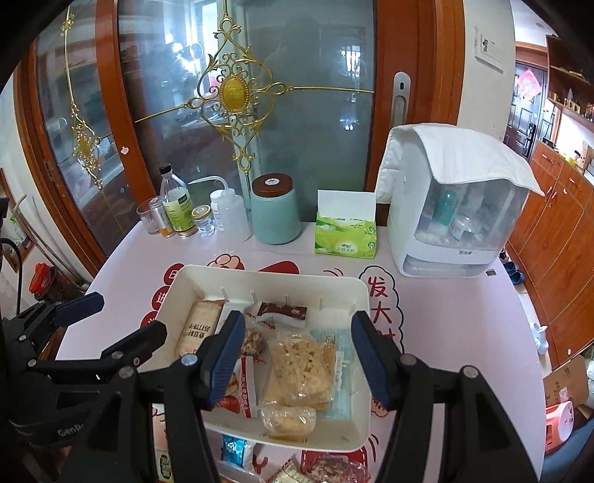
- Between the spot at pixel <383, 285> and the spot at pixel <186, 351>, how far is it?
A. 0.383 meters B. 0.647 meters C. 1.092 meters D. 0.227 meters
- A.
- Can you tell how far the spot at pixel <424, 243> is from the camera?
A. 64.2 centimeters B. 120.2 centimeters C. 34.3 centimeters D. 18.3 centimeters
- C.
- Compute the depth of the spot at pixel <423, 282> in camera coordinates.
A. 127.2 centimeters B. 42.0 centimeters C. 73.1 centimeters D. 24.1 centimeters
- B.
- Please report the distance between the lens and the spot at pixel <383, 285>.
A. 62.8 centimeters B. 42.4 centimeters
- B.
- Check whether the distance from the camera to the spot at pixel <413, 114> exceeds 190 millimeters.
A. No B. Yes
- B.
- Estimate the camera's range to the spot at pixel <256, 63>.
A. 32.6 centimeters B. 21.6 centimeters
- A.
